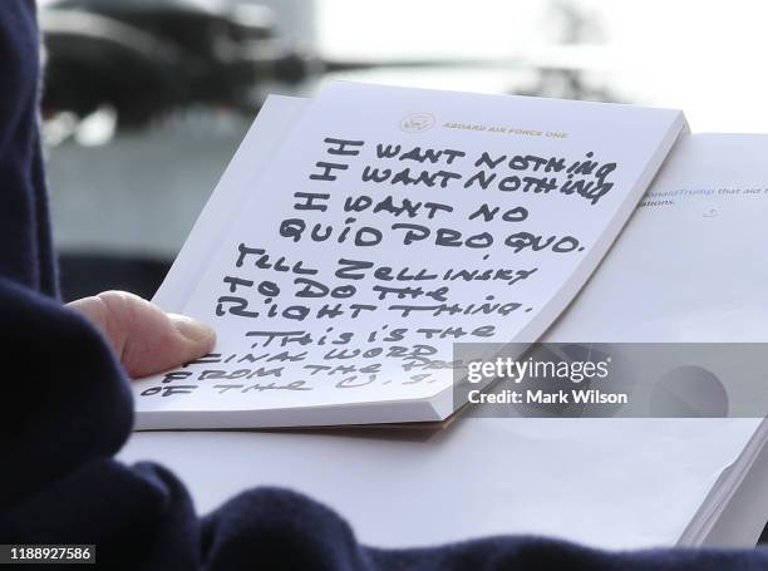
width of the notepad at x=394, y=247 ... 12 centimetres
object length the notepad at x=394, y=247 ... 21 centimetres
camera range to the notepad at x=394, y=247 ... 69 centimetres
